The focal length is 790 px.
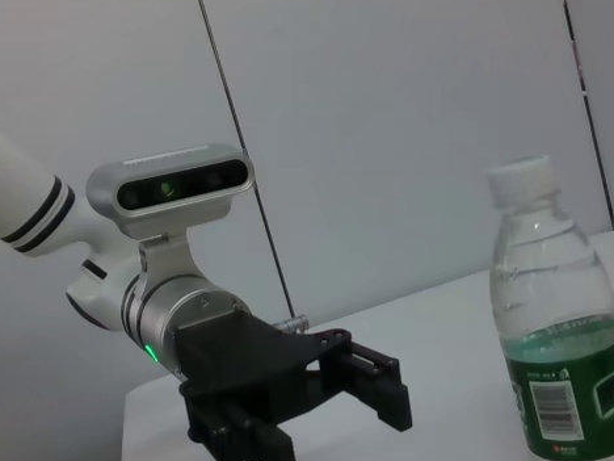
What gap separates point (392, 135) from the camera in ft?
2.929

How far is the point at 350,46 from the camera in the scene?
87.3cm

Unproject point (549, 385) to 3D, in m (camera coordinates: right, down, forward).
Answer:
(0.118, 0.076, 0.388)

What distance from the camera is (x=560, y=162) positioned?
93.5 cm

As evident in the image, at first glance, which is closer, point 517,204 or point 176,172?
point 517,204

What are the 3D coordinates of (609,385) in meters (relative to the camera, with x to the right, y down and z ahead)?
(0.146, 0.075, 0.385)

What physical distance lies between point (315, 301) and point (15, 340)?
0.318 meters

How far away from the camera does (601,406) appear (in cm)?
38.4

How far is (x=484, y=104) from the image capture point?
2.987 ft

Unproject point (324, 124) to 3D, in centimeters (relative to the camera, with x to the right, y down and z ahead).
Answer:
(2.0, -11.7, 87.6)

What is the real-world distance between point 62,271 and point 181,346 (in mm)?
424

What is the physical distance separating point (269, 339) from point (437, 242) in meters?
0.518

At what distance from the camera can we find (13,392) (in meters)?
0.829

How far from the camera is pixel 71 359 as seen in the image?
836 millimetres

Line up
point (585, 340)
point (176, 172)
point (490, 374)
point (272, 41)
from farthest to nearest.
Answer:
point (272, 41)
point (490, 374)
point (176, 172)
point (585, 340)

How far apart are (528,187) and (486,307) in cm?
41.3

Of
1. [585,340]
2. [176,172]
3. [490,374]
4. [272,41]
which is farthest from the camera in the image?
[272,41]

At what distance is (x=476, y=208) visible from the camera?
3.020ft

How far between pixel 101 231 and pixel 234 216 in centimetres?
31.1

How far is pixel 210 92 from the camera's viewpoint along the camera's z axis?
2.781 ft

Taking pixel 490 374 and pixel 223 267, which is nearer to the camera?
pixel 490 374

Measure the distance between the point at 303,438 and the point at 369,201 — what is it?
0.368 m

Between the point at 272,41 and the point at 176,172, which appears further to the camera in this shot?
the point at 272,41
